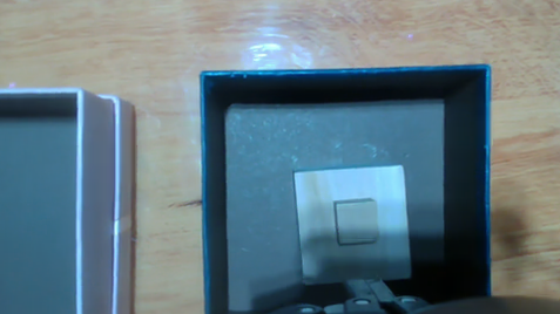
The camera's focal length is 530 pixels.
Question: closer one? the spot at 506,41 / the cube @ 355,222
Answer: cube @ 355,222

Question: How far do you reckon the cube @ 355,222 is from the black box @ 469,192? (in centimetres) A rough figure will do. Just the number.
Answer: 7

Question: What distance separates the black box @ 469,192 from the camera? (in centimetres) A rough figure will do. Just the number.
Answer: 30

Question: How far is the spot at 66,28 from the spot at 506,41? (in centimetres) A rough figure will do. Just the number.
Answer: 29

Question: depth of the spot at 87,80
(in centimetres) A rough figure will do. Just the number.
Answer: 35

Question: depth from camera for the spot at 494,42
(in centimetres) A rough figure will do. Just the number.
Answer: 35

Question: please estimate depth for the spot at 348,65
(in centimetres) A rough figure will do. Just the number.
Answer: 35

